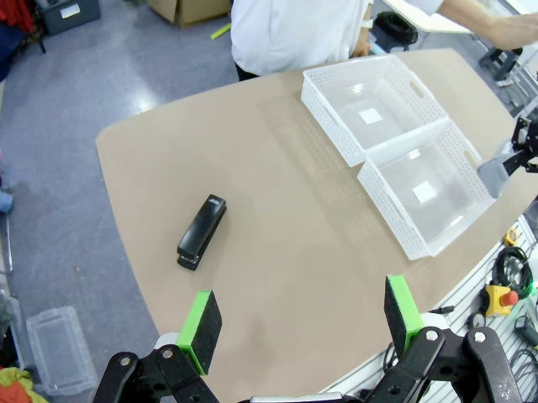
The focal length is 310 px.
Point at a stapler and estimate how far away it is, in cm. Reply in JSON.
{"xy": [203, 232], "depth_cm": 43.4}
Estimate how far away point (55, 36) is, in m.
1.89
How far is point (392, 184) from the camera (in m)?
0.58
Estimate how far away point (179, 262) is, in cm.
45.1
